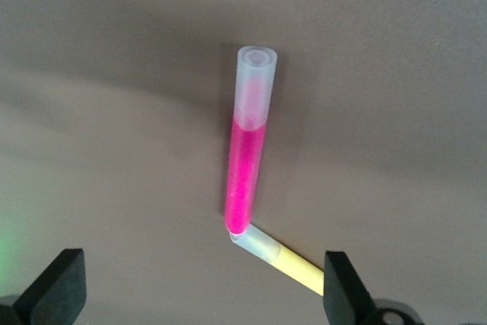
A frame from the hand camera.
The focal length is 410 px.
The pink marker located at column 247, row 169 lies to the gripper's right.
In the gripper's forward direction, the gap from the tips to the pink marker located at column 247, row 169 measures 0.043m.
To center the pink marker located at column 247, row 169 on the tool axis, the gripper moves 0.019m right and 0.035m up.
